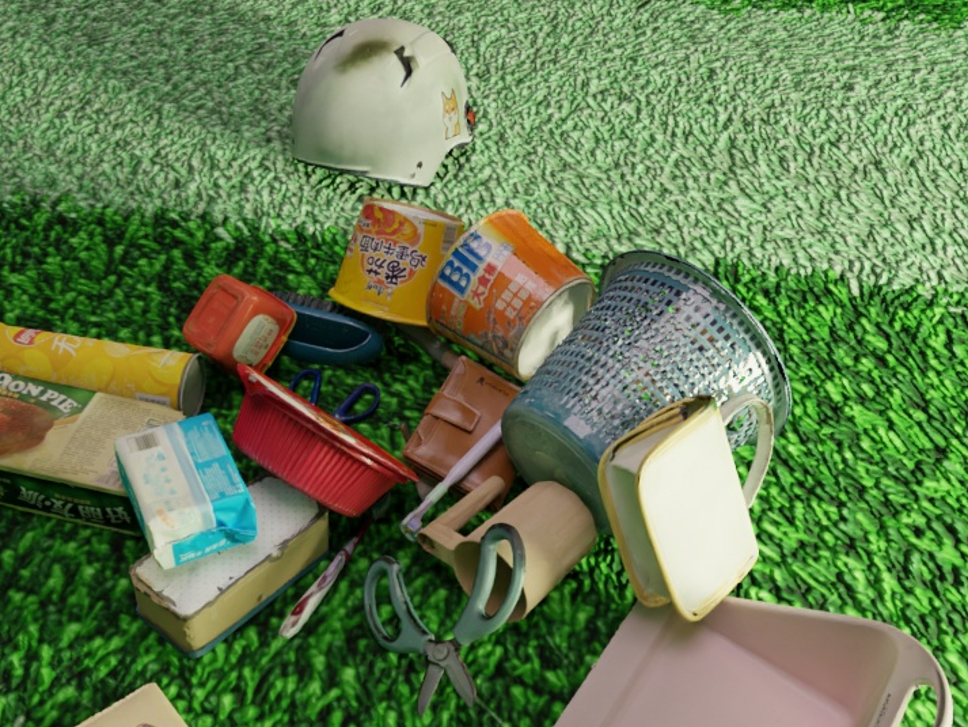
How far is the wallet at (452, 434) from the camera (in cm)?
118.9
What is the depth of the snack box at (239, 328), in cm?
124.0
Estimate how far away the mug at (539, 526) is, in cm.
109.1
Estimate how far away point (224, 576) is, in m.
1.041
